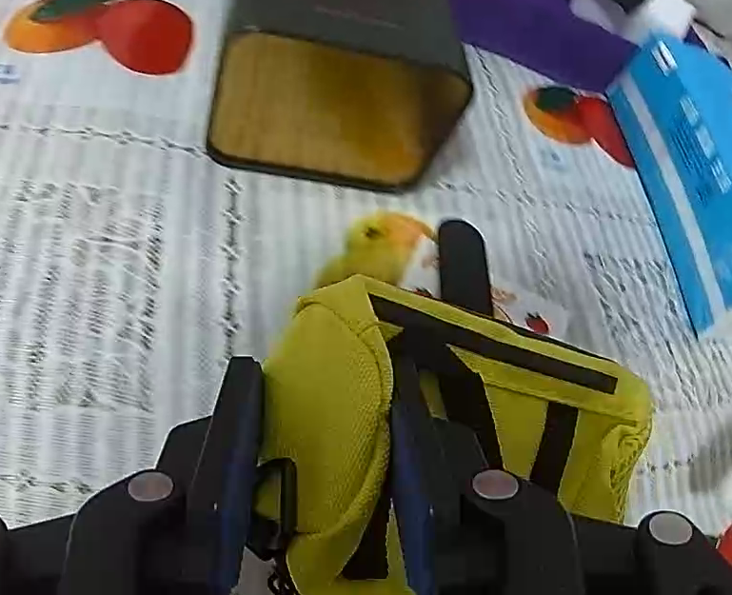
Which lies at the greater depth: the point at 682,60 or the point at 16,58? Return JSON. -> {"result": "point at 682,60"}
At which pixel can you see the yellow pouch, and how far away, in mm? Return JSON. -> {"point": [519, 414], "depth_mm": 143}
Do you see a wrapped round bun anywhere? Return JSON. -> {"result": false}
